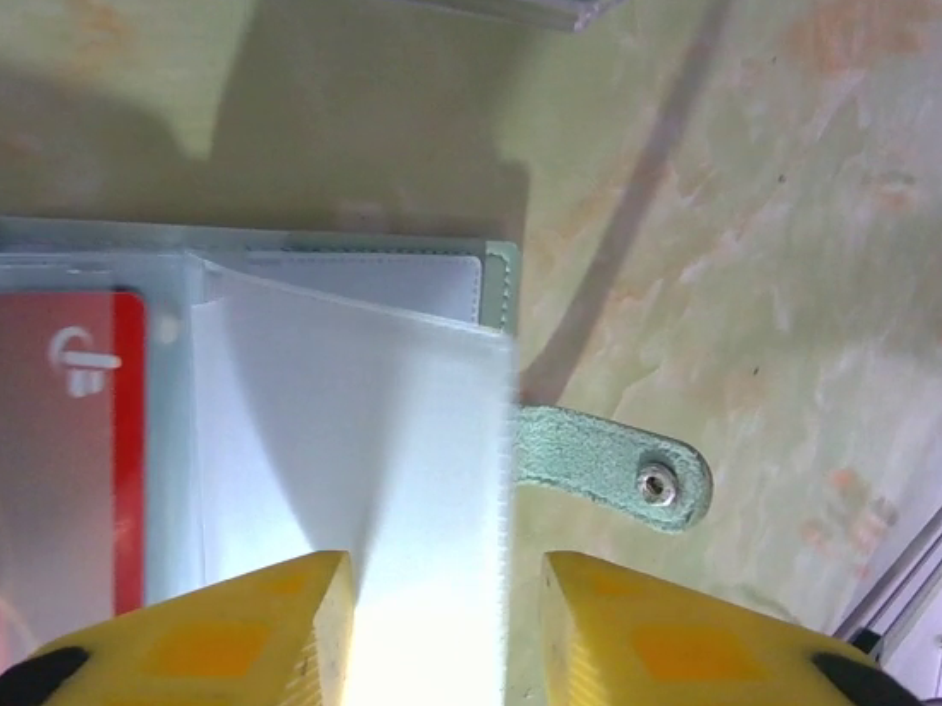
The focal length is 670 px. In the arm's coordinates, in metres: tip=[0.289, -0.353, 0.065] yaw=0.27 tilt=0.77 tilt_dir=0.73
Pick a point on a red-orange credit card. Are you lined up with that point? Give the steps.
Red-orange credit card: pixel (17, 388)
Going straight down, the gripper lands at: (445, 542)
Gap right in the picture ≈ -0.045 m
Gap up in the picture ≈ 0.022 m
Picture right, in the arm's axes = (cos(yaw), sin(yaw)) = (cos(0.27), sin(0.27)) = (0.964, 0.267)
Picture up, in the arm's axes = (-sin(yaw), cos(yaw)) = (-0.267, 0.964)
Move = gap right × picture right + gap up × picture up = -0.045 × (0.964, 0.267) + 0.022 × (-0.267, 0.964) = (-0.049, 0.009) m
Target = tip + move = (0.289, -0.353) + (-0.049, 0.009) = (0.240, -0.344) m
Length of the move = √((-0.049)² + 0.009²) = 0.050 m
Lined up (within 0.02 m)? 0.050 ≥ 0.02, so no
